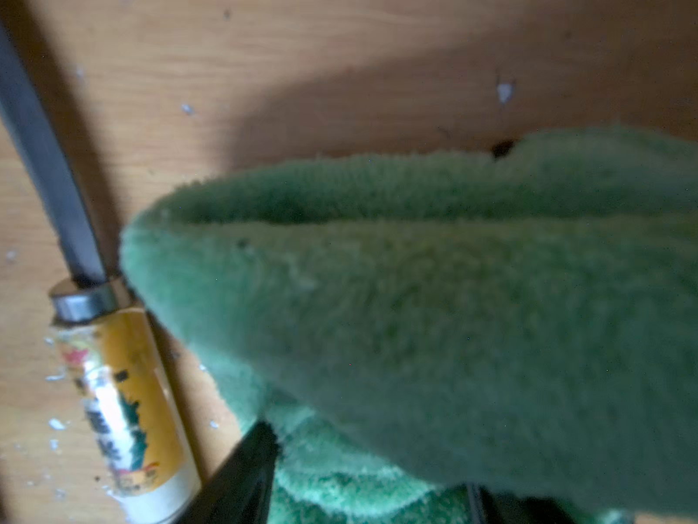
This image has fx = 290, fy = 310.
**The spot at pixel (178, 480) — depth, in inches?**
4.3

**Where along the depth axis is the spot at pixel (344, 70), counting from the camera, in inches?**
2.7

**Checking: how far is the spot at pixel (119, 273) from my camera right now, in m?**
0.092

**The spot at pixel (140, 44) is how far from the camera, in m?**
0.072

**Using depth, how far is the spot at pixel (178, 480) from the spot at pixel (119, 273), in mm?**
73

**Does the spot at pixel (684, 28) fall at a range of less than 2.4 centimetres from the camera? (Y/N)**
N.

